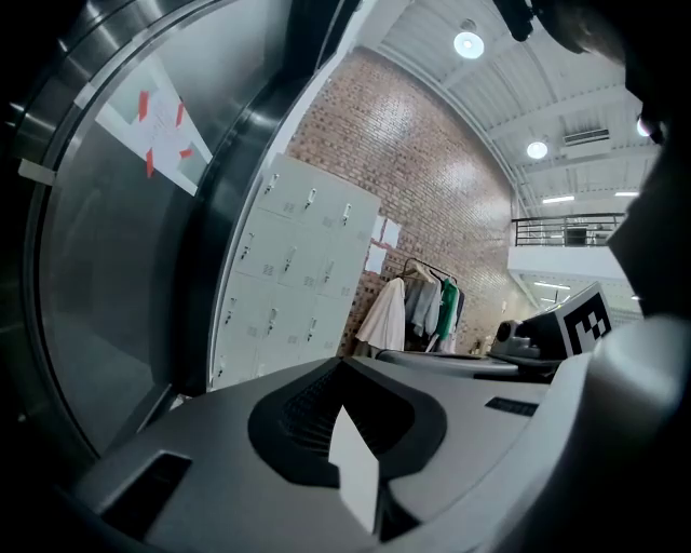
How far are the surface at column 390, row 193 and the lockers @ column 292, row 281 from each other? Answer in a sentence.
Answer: In the real scene, the surface at column 390, row 193 and the lockers @ column 292, row 281 are separated by 1.54 meters, point to point.
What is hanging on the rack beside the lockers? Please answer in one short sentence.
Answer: Several garments are hanging on the rack.
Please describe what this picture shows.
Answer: The picture shows a wide-angle view over a grey and black device in a high-ceilinged indoor space, with pale lockers, a rack of hanging clothes, a brick wall and a railed upper level in the background.
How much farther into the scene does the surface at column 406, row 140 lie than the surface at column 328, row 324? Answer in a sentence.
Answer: From the camera, the surface at column 406, row 140 is more distant than the surface at column 328, row 324 by 0.66 meters.
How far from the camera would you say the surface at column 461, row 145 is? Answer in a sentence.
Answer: The surface at column 461, row 145 sits 2.43 meters from the camera.
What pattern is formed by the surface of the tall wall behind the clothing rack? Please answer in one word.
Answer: Brick
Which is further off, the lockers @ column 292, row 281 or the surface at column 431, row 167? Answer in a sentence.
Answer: Of the lockers @ column 292, row 281 and the surface at column 431, row 167, the camera is farther from the surface at column 431, row 167.
